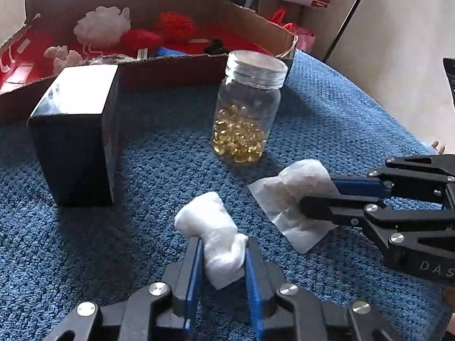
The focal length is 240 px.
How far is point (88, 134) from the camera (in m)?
0.104
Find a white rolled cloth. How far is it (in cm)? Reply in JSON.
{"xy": [208, 221], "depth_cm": 11.4}
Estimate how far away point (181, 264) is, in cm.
9.7
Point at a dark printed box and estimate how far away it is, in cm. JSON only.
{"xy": [77, 131], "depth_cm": 10.1}
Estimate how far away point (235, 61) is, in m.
0.144
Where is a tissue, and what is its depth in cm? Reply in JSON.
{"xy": [285, 193], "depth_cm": 15.2}
